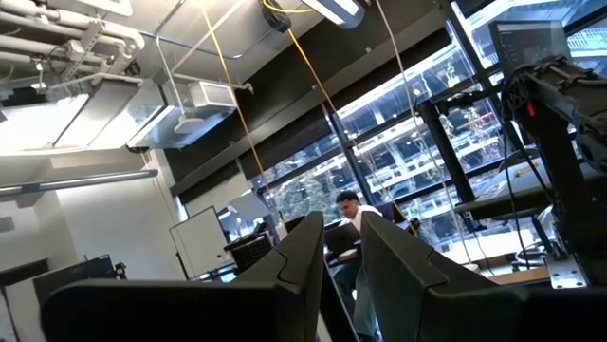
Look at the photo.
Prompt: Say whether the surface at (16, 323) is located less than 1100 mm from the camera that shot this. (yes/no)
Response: no

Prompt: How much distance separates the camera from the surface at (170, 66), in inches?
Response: about 106.8 in

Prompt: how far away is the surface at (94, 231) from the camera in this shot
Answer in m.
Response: about 3.553 m

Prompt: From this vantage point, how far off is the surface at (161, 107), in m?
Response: about 2.729 m

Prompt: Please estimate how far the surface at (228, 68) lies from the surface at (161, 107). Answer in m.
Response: about 0.798 m

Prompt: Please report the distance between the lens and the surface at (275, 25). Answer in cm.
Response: about 262.2 cm

